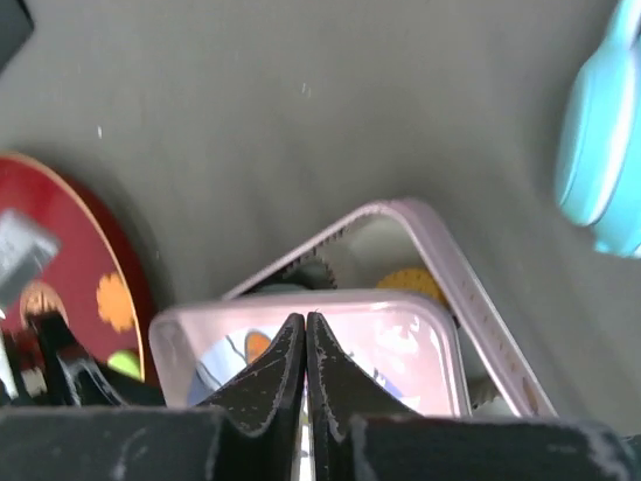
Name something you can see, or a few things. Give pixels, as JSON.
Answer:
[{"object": "yellow-orange cookie", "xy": [411, 281]}]

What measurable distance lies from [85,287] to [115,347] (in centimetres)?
5.7

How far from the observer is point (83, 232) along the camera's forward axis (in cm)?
37.6

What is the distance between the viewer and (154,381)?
1.119 ft

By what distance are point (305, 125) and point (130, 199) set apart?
161 mm

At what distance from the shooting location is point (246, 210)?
0.308 m

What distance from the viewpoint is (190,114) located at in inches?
12.50

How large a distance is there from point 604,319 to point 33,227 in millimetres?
273

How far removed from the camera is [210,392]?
262 millimetres

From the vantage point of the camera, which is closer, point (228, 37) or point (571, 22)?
point (571, 22)

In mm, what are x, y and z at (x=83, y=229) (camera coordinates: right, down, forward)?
(-196, -9, 375)

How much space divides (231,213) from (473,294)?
0.553 ft

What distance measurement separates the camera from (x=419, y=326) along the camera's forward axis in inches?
7.61

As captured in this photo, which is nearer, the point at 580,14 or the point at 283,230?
the point at 580,14

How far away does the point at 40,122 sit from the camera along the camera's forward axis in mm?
387

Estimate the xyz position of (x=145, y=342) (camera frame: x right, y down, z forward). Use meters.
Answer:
(-0.131, 0.076, 0.337)

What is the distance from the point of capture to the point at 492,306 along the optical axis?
24.2cm

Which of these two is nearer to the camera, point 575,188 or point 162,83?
point 575,188
